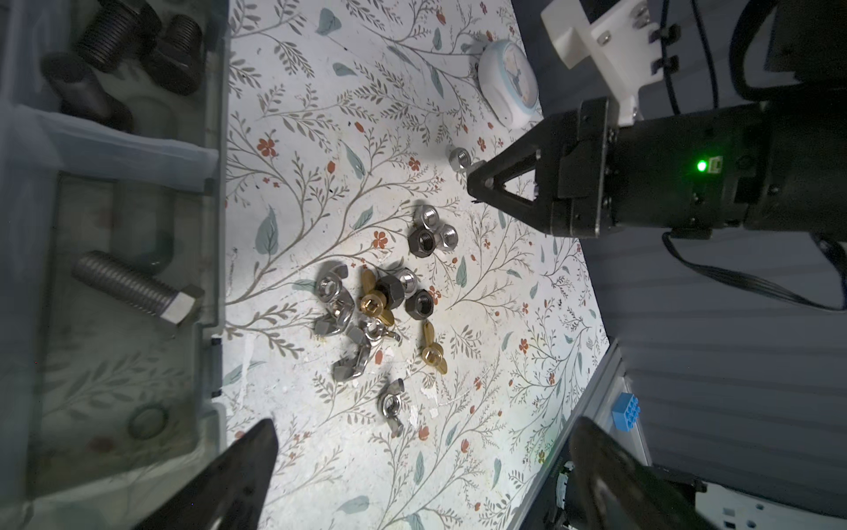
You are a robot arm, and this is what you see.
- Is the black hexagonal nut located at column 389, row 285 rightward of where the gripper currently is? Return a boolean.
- false
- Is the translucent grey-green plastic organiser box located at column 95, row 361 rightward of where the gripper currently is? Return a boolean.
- false
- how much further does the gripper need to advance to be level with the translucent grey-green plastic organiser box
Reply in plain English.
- Around 52 mm forward.
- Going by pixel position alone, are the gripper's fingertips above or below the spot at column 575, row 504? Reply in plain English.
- In the image, the gripper's fingertips are above the spot at column 575, row 504.
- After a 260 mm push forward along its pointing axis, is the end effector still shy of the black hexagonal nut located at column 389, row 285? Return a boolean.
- false
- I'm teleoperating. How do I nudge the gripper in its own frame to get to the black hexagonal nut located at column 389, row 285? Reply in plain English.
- Shift 25 mm left, 33 mm down and 145 mm forward.
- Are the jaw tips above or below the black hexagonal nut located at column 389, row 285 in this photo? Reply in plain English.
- In the photo, the jaw tips are below the black hexagonal nut located at column 389, row 285.
